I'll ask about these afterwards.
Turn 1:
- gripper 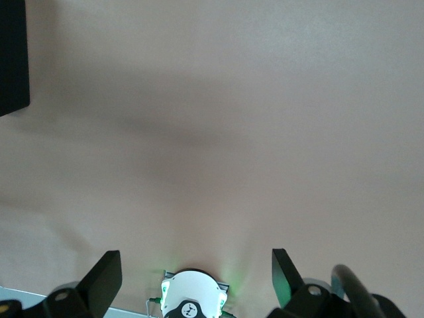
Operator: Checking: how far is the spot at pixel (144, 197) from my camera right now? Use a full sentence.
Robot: The estimated depth of the spot at pixel (144, 197) from the camera is 638 mm.
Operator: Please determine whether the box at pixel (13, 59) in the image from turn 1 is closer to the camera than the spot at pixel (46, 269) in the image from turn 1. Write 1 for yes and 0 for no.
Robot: 1
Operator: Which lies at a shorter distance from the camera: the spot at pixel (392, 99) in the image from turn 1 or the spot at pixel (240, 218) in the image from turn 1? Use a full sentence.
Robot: The spot at pixel (392, 99) in the image from turn 1 and the spot at pixel (240, 218) in the image from turn 1 differ in depth, and the closer of them is the spot at pixel (392, 99) in the image from turn 1.
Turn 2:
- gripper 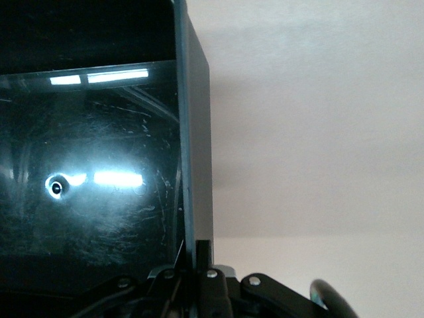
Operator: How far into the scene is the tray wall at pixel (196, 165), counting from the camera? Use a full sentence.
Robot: The camera is separated from the tray wall at pixel (196, 165) by 137 mm.
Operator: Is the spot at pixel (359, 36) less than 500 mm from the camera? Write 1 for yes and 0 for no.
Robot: 1
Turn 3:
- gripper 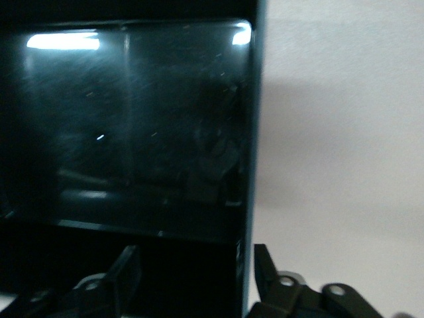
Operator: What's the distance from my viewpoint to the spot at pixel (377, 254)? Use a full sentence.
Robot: The distance from the camera to the spot at pixel (377, 254) is 259 mm.
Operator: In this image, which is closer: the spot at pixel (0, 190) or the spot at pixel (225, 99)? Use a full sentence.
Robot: Of the spot at pixel (0, 190) and the spot at pixel (225, 99), nearest the camera position is the spot at pixel (225, 99).
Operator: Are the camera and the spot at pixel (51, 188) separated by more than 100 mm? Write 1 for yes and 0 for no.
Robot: 1
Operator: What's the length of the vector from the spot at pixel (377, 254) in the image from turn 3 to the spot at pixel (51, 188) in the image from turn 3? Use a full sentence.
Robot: The distance from the spot at pixel (377, 254) in the image from turn 3 to the spot at pixel (51, 188) in the image from turn 3 is 376 mm.
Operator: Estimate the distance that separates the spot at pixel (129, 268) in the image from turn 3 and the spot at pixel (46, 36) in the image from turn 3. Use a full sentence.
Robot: The distance from the spot at pixel (129, 268) in the image from turn 3 to the spot at pixel (46, 36) in the image from turn 3 is 239 mm.
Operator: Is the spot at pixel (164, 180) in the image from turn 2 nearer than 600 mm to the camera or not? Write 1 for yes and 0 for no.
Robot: 1
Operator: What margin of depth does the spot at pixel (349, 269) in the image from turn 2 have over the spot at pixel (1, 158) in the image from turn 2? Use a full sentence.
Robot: From the camera, the spot at pixel (349, 269) in the image from turn 2 is more distant than the spot at pixel (1, 158) in the image from turn 2 by 100 mm.
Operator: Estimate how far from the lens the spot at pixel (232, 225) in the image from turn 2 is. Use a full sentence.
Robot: The z-distance from the camera to the spot at pixel (232, 225) in the image from turn 2 is 345 mm.
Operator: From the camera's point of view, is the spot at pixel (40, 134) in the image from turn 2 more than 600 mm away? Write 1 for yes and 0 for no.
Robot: 0
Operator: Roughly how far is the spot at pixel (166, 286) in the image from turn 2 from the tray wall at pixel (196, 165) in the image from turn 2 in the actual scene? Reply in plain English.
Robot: Straight-line distance, the spot at pixel (166, 286) in the image from turn 2 to the tray wall at pixel (196, 165) in the image from turn 2: 60 mm.
